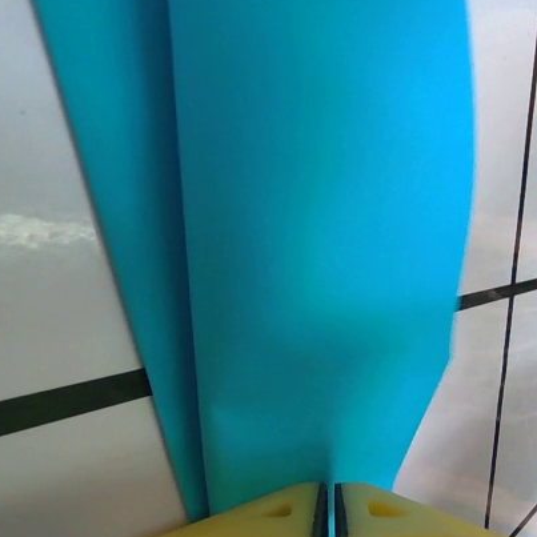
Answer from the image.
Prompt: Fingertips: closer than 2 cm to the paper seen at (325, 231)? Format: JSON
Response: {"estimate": false}

